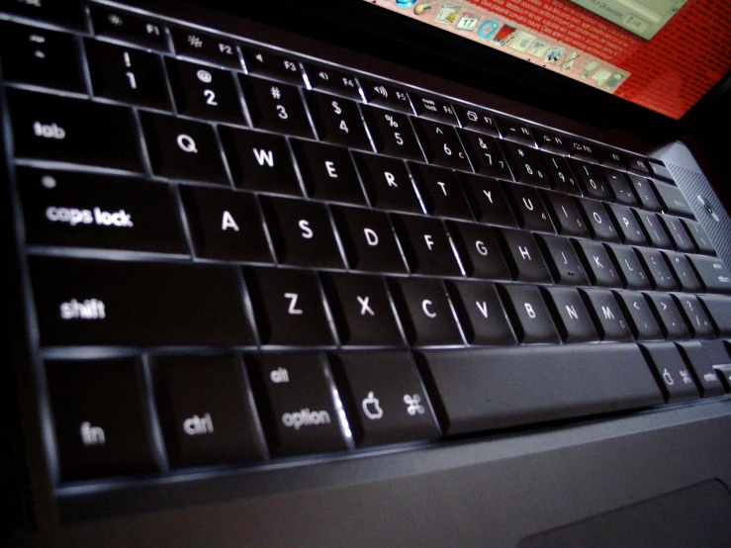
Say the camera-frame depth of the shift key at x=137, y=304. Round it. That's 5 inches.
